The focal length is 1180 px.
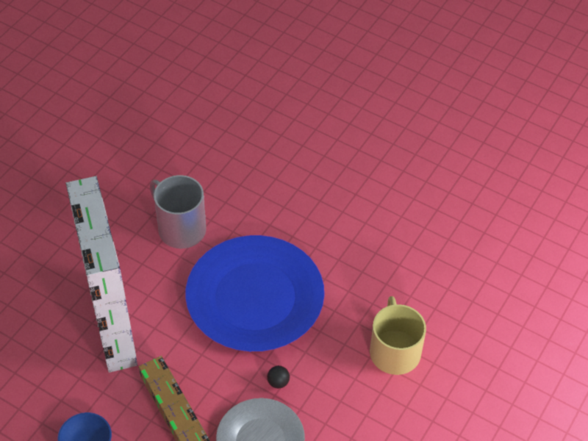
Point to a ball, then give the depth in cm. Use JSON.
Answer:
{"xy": [278, 376], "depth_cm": 201.5}

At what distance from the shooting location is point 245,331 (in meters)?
2.105

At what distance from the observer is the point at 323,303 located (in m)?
2.126

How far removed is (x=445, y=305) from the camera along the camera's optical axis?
7.058ft

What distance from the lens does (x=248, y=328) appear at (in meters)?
2.110

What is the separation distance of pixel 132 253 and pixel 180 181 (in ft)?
0.536

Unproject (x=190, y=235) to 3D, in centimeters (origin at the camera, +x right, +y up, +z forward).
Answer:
(-19.2, -2.8, 219.2)

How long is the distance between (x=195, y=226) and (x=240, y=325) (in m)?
0.208

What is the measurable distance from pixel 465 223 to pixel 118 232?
0.664m

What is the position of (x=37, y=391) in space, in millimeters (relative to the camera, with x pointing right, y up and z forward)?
(-442, -295, 2033)

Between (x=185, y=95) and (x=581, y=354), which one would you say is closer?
(x=581, y=354)

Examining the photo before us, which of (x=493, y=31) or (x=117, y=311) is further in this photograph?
(x=493, y=31)

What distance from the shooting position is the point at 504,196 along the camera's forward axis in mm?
2305

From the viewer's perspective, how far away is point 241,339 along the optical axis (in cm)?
208.7

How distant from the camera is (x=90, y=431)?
1.985 meters

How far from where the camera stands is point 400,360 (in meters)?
2.024

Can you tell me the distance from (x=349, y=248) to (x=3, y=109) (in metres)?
0.783

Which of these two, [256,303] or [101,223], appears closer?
[101,223]
